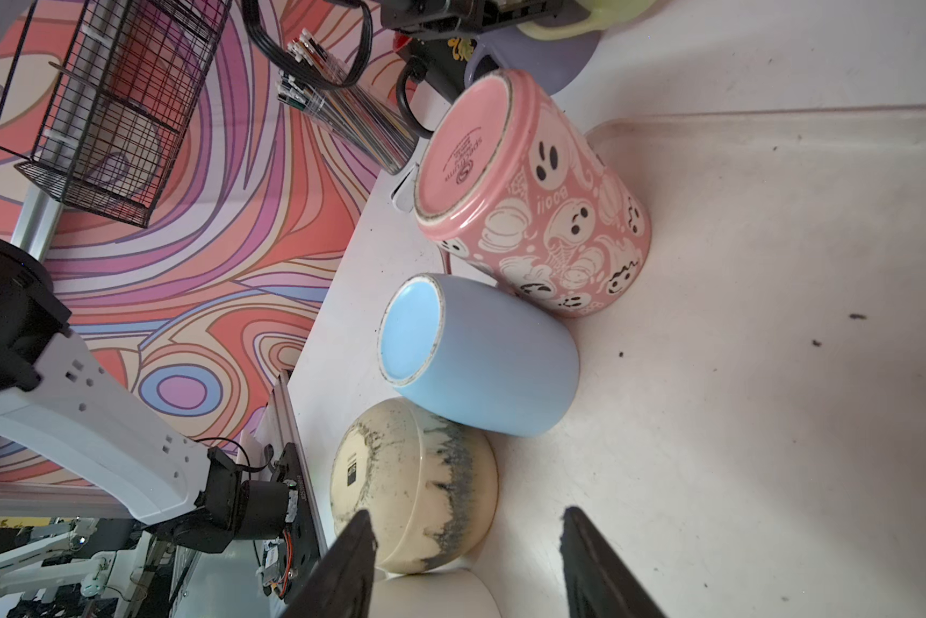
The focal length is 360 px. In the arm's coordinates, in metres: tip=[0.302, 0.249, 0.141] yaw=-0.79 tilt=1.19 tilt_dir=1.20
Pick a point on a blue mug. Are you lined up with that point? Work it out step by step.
Blue mug: at (476, 355)
Going straight down, the gripper lands at: (650, 537)
Error right in the picture ≈ -0.031 m
Error up in the picture ≈ 0.073 m
Picture right, in the arm's axes = (cos(yaw), sin(yaw)) = (cos(-0.79), sin(-0.79)) = (0.704, -0.710)
Picture up, in the arm's axes = (-sin(yaw), cos(yaw)) = (0.710, 0.704)
Move = error right · picture right + error up · picture up = -0.031 · (0.704, -0.710) + 0.073 · (0.710, 0.704) = (0.030, 0.073) m
Target = tip + move = (0.302, 0.249) + (0.030, 0.073) = (0.332, 0.322) m
Distance to move = √(0.030² + 0.073²) = 0.079 m
Lined up (within 0.02 m)? 0.079 ≥ 0.02, so no
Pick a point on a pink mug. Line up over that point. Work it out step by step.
Pink mug: at (522, 203)
Going straight down, the gripper lands at: (650, 537)
Error right in the picture ≈ 0.019 m (measured parallel to the ground, though from here the point appears left of the landing spot)
Error up in the picture ≈ 0.118 m
Picture right, in the arm's axes = (cos(yaw), sin(yaw)) = (cos(-0.79), sin(-0.79)) = (0.704, -0.710)
Picture up, in the arm's axes = (-sin(yaw), cos(yaw)) = (0.710, 0.704)
Move = error right · picture right + error up · picture up = 0.019 · (0.704, -0.710) + 0.118 · (0.710, 0.704) = (0.097, 0.070) m
Target = tip + move = (0.302, 0.249) + (0.097, 0.070) = (0.399, 0.319) m
Distance to move = √(0.097² + 0.070²) = 0.120 m
Lined up to begin with (within 0.02 m)? 0.120 ≥ 0.02, so no
